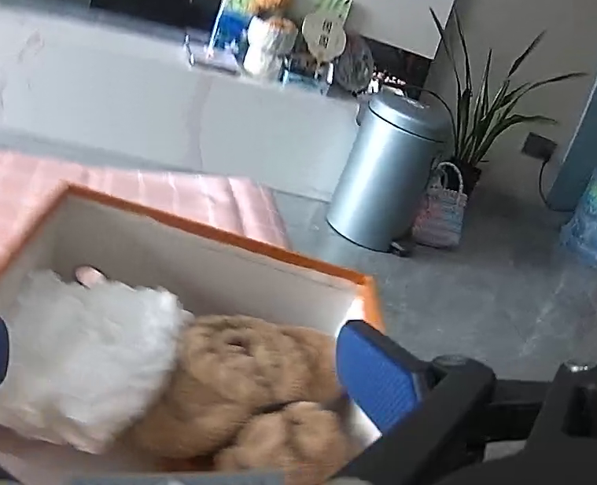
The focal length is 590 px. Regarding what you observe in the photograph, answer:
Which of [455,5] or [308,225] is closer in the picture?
[308,225]

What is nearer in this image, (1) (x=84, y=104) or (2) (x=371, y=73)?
(1) (x=84, y=104)

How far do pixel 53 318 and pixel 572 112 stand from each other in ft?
7.570

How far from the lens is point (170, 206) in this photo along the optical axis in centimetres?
60.6

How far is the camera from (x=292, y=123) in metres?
1.665

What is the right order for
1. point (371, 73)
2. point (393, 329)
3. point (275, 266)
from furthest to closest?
point (371, 73) > point (393, 329) > point (275, 266)

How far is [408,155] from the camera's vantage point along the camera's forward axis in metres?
1.539

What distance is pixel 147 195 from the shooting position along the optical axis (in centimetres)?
61.3

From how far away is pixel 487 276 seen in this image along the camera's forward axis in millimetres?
1796

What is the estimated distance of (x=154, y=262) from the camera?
37.7cm

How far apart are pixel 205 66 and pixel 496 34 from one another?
1.071 metres

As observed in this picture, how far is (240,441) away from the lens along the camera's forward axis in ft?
0.953

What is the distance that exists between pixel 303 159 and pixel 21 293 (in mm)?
1457

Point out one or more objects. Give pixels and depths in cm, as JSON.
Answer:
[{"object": "orange-rimmed white box", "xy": [224, 236], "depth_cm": 37.2}, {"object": "metal bin", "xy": [393, 172], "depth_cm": 156.6}, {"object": "brown plush towel roll", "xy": [248, 384], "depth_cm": 30.3}]

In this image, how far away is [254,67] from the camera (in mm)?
1672

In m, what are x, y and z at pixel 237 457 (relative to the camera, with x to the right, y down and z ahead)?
(-0.027, 0.110, 0.286)

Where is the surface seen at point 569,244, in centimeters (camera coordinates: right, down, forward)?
(114.6, 3.3, 228.3)

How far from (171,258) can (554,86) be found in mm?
2123
